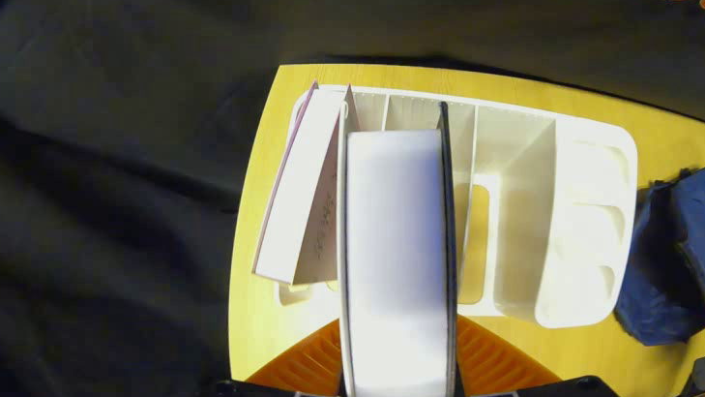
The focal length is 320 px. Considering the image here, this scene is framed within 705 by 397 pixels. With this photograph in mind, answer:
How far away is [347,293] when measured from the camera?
0.103 metres

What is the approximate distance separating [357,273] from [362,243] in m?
0.012

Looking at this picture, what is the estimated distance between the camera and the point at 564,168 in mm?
247

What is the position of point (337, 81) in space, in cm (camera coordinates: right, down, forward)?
(-2.9, -20.4, 45.1)

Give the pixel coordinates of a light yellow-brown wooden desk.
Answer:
(673,154)

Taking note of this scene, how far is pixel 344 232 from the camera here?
0.107 m

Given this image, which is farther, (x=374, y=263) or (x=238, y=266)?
(x=238, y=266)

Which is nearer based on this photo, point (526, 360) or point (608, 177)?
point (526, 360)

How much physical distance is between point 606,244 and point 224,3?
1.651 ft

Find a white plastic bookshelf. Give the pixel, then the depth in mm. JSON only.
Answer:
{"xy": [557, 222], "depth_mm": 246}

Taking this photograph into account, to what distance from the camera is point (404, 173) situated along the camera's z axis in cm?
10.9

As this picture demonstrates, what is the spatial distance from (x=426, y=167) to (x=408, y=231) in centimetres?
2.7

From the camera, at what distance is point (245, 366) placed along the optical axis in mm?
382

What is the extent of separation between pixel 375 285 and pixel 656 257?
499 millimetres

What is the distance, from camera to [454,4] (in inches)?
9.94

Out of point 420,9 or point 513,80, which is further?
point 513,80

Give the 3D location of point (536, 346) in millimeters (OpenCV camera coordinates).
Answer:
(254, 250, 343)

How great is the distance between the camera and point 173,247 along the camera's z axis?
0.570m

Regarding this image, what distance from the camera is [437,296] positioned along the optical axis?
0.098 metres
